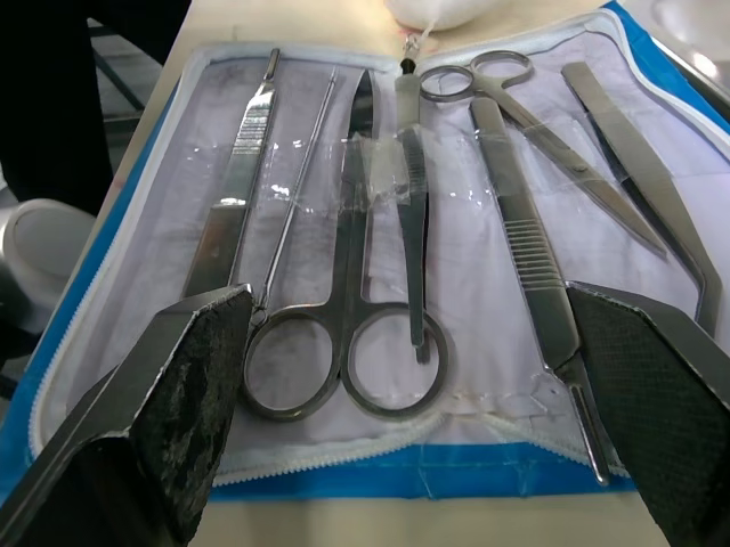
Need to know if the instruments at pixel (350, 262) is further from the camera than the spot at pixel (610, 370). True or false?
True
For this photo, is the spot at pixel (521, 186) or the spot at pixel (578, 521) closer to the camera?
The spot at pixel (578, 521)
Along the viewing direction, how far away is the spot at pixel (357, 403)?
8.6 centimetres
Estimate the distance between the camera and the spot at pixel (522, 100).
14.6 centimetres
